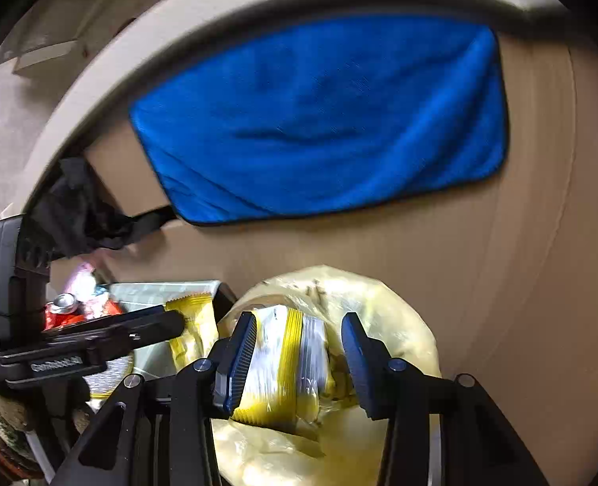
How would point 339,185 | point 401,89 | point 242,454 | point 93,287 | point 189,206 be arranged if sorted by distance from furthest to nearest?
point 93,287
point 189,206
point 339,185
point 401,89
point 242,454

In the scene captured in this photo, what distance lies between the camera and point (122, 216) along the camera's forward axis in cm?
28.2

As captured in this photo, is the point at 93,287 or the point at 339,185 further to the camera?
the point at 93,287

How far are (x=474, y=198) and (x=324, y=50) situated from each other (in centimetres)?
19.6

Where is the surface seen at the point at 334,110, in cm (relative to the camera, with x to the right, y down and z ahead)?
(2.8, -10.6, 17.2)

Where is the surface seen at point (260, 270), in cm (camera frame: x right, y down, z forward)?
(-4.9, 3.4, 30.4)

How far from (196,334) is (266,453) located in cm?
11.7

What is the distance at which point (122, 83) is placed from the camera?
0.519 feet

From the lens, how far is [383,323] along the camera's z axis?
0.215m

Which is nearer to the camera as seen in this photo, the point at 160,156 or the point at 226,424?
the point at 226,424

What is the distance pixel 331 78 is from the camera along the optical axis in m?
0.157

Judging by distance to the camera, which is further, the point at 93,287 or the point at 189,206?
the point at 93,287

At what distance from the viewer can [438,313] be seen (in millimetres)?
304

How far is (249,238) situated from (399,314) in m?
0.182

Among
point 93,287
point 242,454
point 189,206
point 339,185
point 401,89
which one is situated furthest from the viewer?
point 93,287

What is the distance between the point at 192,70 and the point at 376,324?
297mm

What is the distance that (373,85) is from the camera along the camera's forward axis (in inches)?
6.08

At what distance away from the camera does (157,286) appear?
348 mm

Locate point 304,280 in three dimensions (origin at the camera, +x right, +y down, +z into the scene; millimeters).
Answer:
(6, 43, 278)

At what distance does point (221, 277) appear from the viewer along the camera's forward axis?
326 millimetres

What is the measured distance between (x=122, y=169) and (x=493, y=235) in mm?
459

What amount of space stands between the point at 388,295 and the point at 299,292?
94 millimetres

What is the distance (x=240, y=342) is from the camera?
9.1cm
